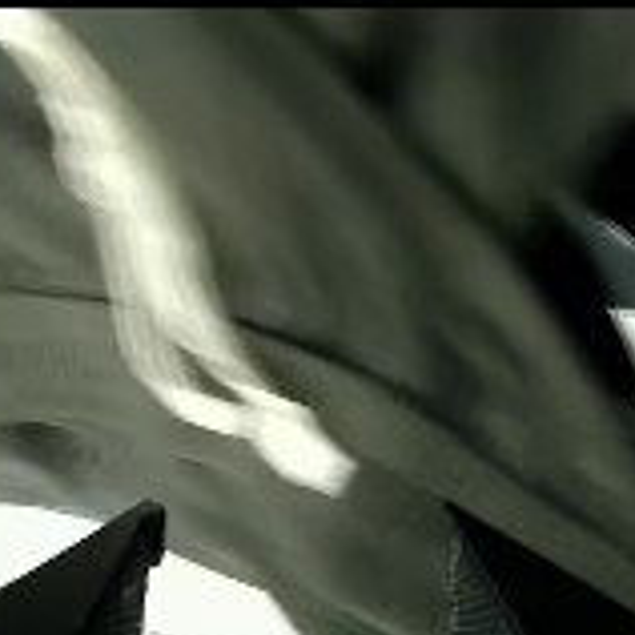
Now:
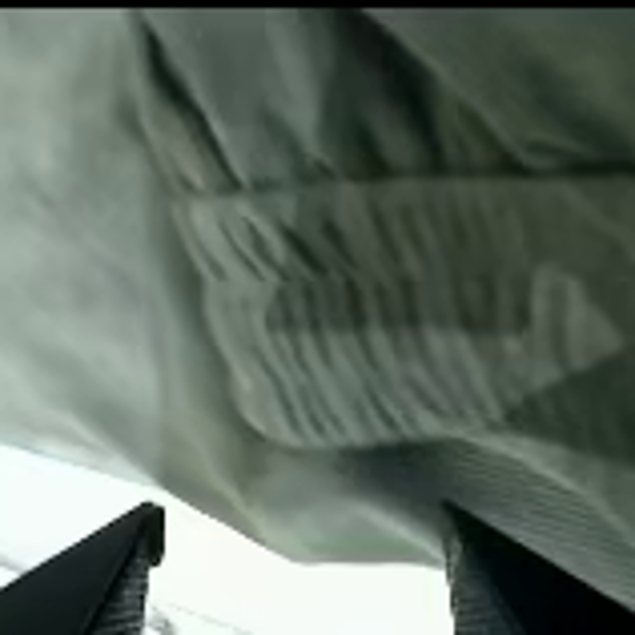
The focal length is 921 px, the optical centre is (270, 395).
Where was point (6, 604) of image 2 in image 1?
on the gripper
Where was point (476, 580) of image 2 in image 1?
on the gripper
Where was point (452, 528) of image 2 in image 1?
on the gripper
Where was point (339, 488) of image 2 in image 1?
[1, 448]
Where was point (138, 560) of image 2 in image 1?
on the gripper
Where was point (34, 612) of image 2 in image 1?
on the gripper
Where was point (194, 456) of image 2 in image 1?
out of view
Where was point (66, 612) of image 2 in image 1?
on the gripper
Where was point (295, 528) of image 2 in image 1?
out of view
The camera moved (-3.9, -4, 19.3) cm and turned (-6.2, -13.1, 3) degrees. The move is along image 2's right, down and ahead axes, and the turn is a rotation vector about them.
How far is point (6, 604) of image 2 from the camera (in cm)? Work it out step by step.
Match in image 1: it moves with the camera, so can't triangulate
Depth ≈ 14.3 cm
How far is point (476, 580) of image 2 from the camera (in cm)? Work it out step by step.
Match in image 1: it moves with the camera, so can't triangulate
Depth ≈ 16.6 cm
